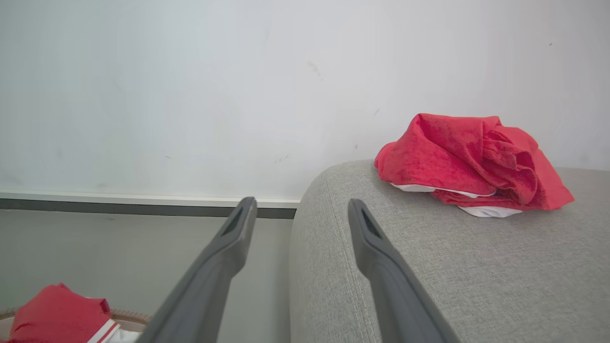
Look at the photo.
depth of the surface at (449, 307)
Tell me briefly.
Depth: 6.5 inches.

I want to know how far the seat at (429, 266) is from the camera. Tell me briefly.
7.6 inches or so.

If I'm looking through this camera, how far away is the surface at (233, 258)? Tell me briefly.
Around 3.2 inches.

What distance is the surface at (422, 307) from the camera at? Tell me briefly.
Somewhere near 2.4 inches.

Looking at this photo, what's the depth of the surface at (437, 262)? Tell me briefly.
Around 7.7 inches.

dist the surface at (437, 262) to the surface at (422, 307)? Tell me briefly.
roughly 6.3 inches

